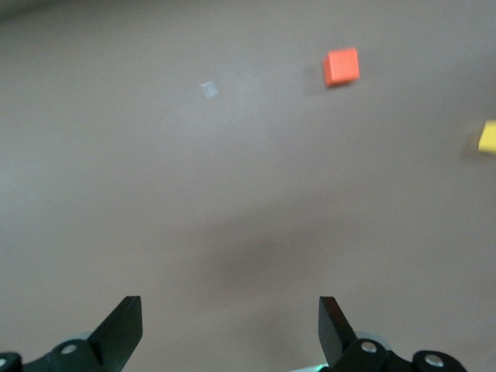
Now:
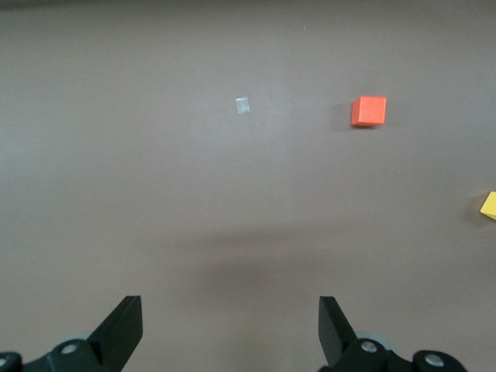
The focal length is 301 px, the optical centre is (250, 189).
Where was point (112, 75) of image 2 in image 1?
[70, 87]
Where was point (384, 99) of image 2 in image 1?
[354, 51]
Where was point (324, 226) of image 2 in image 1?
[319, 196]
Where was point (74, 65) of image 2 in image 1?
[28, 85]
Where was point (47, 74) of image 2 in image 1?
[4, 100]
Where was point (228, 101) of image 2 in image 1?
[194, 88]
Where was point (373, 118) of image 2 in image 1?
[347, 73]
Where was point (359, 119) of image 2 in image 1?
[333, 78]
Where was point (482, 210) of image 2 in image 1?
[480, 146]
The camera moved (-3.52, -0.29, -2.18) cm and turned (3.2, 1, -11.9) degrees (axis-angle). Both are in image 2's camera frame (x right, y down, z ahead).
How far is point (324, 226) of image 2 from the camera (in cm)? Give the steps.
Match in image 1: (319, 196)
Lens distortion: small
Corrected for the turn = (319, 196) rotated by (-3.2, -1, 11.9) degrees = (309, 226)
Parallax in x = 309 - 324 = -15 px
Pixels from centre = 309 - 250 = 59 px
Depth = (focal length * move right - pixels from centre * move ahead) / parallax = (301 * (-3.52) - 59 * (-2.18)) / (-15) = (-1059.52 - (-128.62)) / (-15) = -930.9 / (-15) = 62.1 cm
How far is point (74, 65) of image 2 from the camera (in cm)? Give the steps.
Match in image 1: (28, 85)
Lens distortion: small
Corrected for the turn = (28, 85) rotated by (-3.2, -1, 11.9) degrees = (49, 59)
Parallax in x = 49 - 74 = -25 px
Pixels from centre = 49 - 250 = -201 px
Depth = (focal length * move right - pixels from centre * move ahead) / parallax = (301 * (-3.52) - (-201) * (-2.18)) / (-25) = (-1059.52 - 438.18) / (-25) = -1497.7 / (-25) = 59.9 cm
